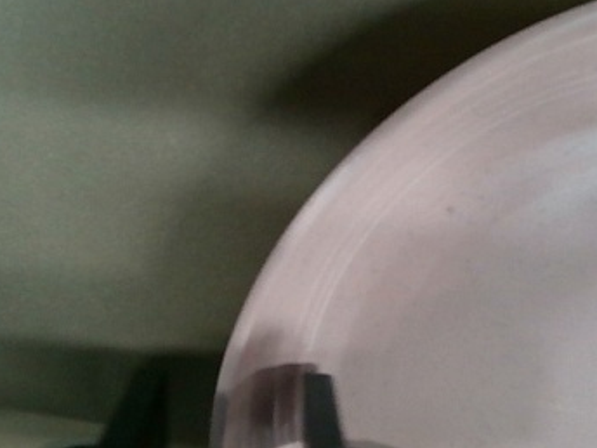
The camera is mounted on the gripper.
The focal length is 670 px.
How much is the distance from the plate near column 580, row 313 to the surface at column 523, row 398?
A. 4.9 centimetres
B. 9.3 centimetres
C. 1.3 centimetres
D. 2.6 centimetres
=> D
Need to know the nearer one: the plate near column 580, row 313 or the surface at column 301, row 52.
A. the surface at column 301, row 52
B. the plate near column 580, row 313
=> A
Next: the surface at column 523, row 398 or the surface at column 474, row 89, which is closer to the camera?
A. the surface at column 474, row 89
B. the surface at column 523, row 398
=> A
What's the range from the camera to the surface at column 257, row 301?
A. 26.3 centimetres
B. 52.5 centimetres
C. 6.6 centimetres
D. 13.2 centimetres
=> D
